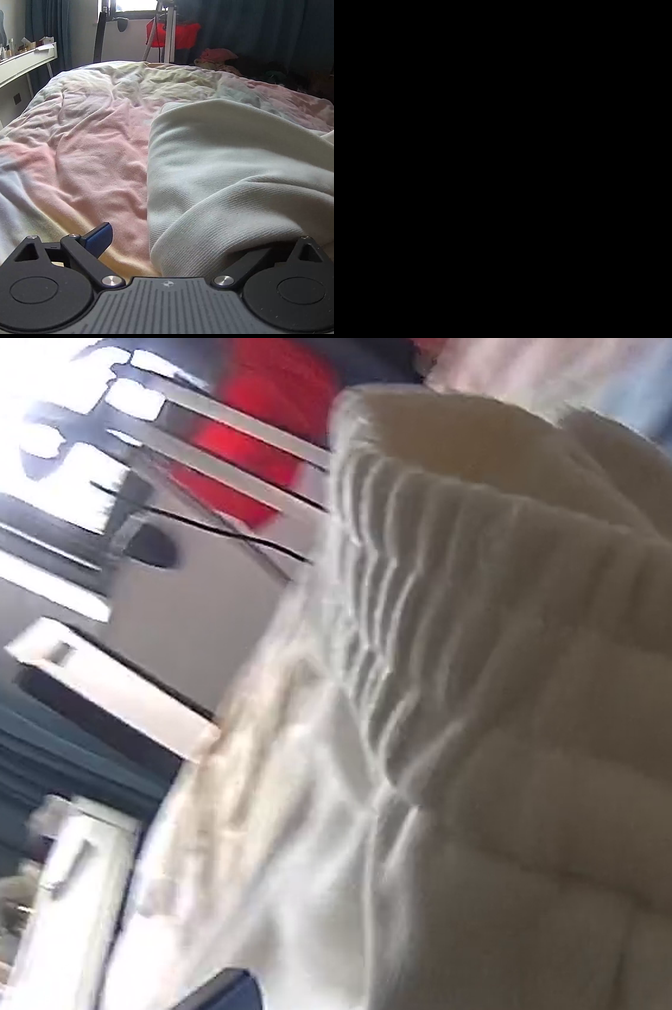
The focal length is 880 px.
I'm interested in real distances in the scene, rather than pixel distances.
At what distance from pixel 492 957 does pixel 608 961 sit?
0.049ft

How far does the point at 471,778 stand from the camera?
10.7 centimetres

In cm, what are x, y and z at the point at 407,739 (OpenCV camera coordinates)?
(0.9, 0.8, 11.3)

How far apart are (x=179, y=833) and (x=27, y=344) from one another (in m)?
1.44

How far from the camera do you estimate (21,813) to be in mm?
2115

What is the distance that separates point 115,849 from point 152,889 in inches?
49.79

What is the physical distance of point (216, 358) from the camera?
130.8 centimetres

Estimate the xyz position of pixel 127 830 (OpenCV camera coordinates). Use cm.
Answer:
(-48.9, 34.7, 199.1)

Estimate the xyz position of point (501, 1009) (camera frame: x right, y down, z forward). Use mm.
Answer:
(20, 43, 106)

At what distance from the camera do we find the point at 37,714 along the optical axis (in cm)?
204.1

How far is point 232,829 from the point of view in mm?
650

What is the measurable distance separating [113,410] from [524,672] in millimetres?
1168

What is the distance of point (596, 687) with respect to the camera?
0.10 meters

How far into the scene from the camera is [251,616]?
1.94m

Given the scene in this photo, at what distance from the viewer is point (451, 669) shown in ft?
0.36

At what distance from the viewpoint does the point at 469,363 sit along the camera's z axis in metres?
0.55
